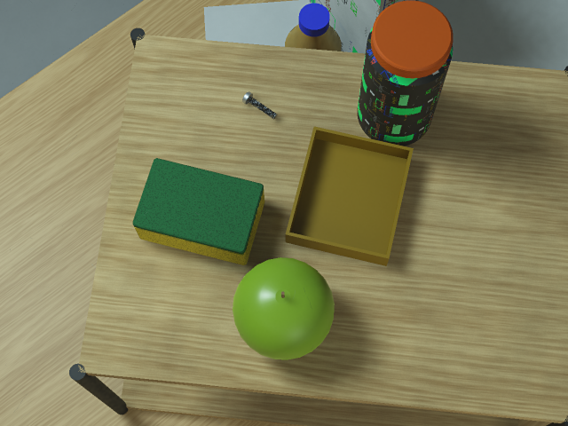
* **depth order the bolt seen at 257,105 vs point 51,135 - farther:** Point 51,135
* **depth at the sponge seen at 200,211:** 0.76m
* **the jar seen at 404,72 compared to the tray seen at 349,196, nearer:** The jar
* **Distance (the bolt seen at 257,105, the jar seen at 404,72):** 0.18m
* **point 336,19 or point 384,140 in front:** Point 384,140
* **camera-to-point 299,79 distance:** 0.85m
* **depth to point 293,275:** 0.71m
